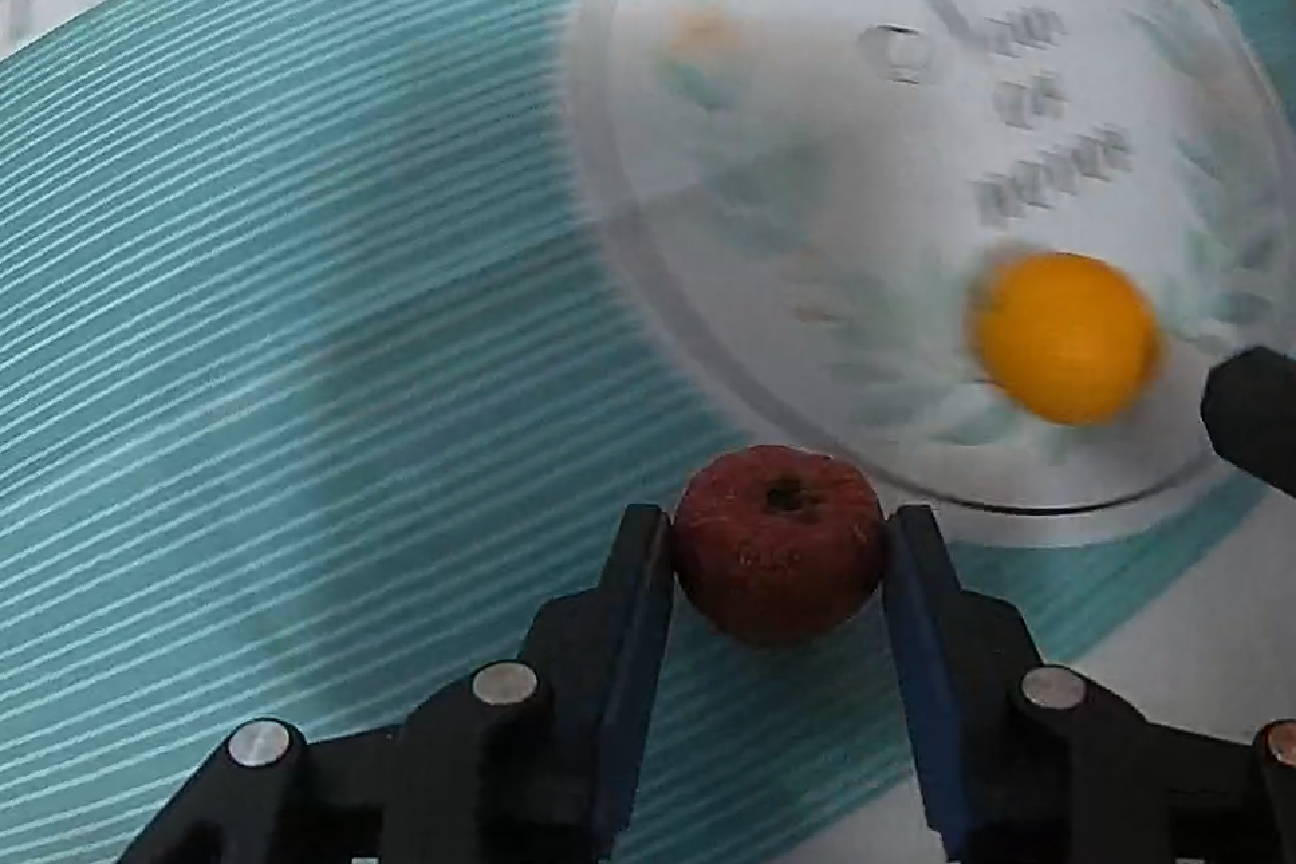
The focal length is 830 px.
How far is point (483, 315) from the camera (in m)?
0.145
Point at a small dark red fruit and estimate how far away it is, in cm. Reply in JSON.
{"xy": [778, 569], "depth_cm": 11.3}
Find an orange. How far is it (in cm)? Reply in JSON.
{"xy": [1066, 338], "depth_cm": 14.3}
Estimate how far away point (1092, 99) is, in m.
0.193
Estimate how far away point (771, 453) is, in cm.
12.6
